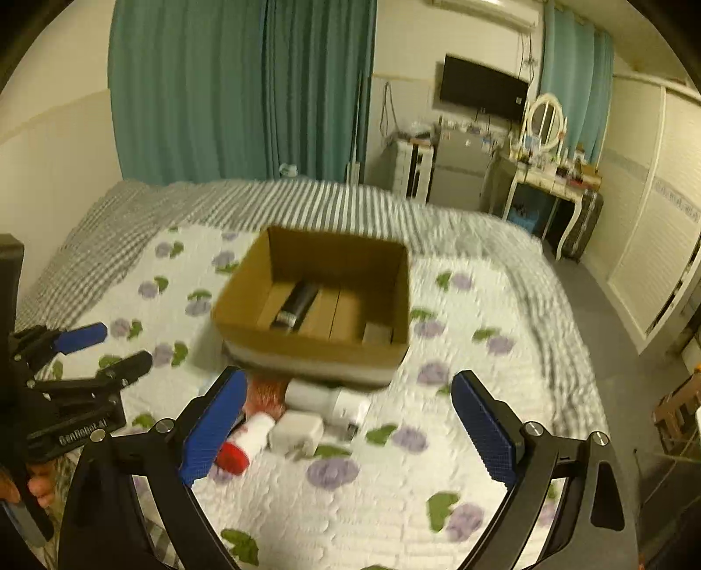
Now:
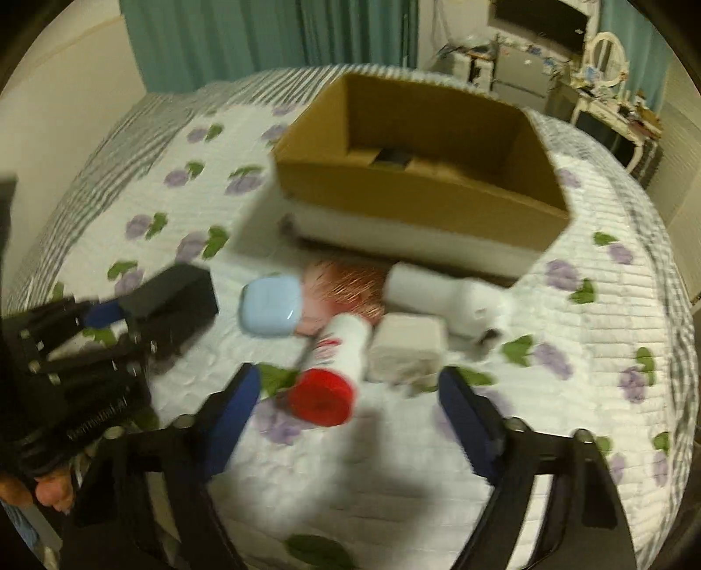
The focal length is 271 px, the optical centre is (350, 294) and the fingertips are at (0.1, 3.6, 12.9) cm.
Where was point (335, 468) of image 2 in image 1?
[250, 497]
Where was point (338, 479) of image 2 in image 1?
[251, 502]
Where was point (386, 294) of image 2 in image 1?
[285, 399]
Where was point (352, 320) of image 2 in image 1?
[262, 417]
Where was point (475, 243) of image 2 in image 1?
[342, 367]
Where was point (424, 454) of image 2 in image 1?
[298, 492]
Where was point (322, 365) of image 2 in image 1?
[235, 443]
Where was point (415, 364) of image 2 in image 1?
[297, 443]
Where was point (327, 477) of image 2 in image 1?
[245, 501]
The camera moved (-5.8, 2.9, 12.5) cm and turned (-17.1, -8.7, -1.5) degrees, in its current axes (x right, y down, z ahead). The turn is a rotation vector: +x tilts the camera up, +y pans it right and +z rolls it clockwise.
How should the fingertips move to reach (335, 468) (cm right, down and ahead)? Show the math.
In image 1: (250, 497)
Lens distortion: too large to triangulate
Depth ~ 12.8 cm
Right of the camera ~ -0.8 cm
Down from the camera ~ 9.7 cm
Offset = (right, down, depth) - fingertips = (-0.8, 9.7, 12.8) - (0.1, 3.6, 12.9) = (-0.9, 6.1, -0.1) cm
Between the fingers? no
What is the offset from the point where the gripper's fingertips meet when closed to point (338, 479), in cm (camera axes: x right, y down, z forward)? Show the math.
In image 1: (251, 502)
Lens distortion: too large to triangulate
Depth ~ 12.2 cm
Right of the camera ~ -0.7 cm
Down from the camera ~ 10.0 cm
Offset = (right, down, depth) - fingertips = (-0.7, 10.0, 12.2) - (0.1, 3.6, 12.9) = (-0.8, 6.4, -0.7) cm
Between the fingers? no
